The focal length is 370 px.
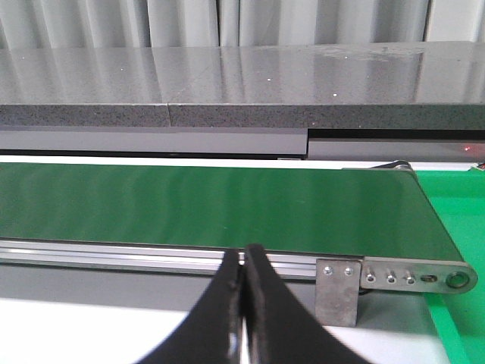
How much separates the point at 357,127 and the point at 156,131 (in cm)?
33.0

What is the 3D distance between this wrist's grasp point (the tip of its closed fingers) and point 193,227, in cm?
22.3

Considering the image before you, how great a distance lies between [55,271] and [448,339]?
36.3cm

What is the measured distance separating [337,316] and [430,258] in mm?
88

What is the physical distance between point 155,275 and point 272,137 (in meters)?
0.315

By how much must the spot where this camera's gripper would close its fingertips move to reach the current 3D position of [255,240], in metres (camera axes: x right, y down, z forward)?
(0.008, 0.024, 0.197)

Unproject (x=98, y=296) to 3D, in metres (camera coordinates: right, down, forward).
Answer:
(-0.141, 0.116, 0.357)

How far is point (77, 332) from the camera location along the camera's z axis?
1.048 ft

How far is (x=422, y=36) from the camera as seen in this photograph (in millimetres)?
1075

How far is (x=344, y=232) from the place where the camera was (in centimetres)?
31.6

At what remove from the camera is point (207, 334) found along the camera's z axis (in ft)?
0.230

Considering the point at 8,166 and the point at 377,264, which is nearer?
the point at 377,264

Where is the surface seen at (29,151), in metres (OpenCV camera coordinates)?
(-0.396, -0.040, 0.686)

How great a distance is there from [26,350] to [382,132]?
52.5cm

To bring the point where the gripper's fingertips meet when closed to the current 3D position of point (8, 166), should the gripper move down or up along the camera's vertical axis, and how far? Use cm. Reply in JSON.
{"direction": "up", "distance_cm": 4.1}

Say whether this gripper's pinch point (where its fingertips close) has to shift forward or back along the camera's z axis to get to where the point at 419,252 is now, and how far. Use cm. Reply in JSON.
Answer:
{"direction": "forward", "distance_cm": 17.0}

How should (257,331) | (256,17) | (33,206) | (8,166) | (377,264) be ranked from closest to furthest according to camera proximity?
(257,331)
(377,264)
(33,206)
(8,166)
(256,17)

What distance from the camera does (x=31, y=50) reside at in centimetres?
122.3

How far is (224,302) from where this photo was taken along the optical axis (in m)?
0.082

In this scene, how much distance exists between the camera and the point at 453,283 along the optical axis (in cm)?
27.6

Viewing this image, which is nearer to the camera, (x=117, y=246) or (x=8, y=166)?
(x=117, y=246)

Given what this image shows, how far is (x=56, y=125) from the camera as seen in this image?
0.633m

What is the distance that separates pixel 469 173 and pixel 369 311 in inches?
10.45

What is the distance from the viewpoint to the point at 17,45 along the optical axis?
1229 millimetres

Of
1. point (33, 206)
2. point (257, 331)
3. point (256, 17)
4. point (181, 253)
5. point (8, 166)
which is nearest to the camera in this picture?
point (257, 331)

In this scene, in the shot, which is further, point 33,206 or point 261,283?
point 33,206

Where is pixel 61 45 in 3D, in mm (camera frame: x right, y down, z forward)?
(-595, -415, 1213)
